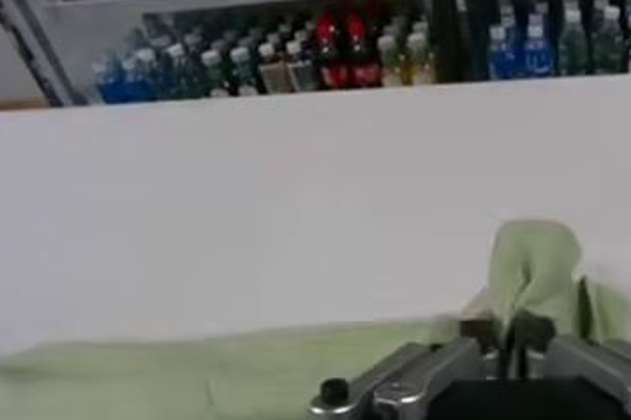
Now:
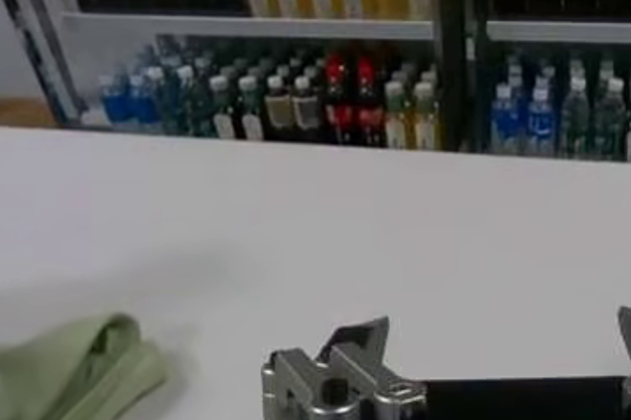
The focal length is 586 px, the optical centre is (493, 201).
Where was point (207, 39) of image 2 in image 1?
[193, 14]
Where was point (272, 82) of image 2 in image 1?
[263, 50]
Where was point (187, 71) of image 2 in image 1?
[178, 49]
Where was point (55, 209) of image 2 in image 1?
[62, 181]
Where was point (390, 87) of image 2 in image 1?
[382, 41]
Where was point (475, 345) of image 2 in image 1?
[488, 260]
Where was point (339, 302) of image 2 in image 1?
[350, 235]
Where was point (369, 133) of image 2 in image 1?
hidden
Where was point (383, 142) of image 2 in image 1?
hidden
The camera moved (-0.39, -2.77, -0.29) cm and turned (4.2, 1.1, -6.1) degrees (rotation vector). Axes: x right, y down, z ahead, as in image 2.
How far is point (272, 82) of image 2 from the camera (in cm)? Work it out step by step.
Same point in image 1: (263, 50)
Lens distortion: small
Without the rotation = (263, 50) rotated by (-4.2, -1.1, 6.1) degrees = (269, 70)
Disparity in y = 70 − 82 = -12 px
Pixels from centre = 70 − 201 = -131 px
Depth = (focal length × move down − pixels from centre × move ahead) ÷ disparity = (586 × (-2.77) − (-131) × (-0.29)) ÷ (-12) = (-1623.22 − 37.99) ÷ (-12) = -1661.21 ÷ (-12) = 138.4 cm
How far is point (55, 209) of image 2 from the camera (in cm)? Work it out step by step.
Same point in image 1: (62, 181)
Lens distortion: small
Without the rotation = (62, 181) rotated by (-4.2, -1.1, 6.1) degrees = (48, 177)
Disparity in y = 177 − 209 = -32 px
Pixels from centre = 177 − 201 = -24 px
Depth = (focal length × move down − pixels from centre × move ahead) ÷ disparity = (586 × (-2.77) − (-24) × (-0.29)) ÷ (-32) = (-1623.22 − 6.96) ÷ (-32) = -1630.18 ÷ (-32) = 50.9 cm
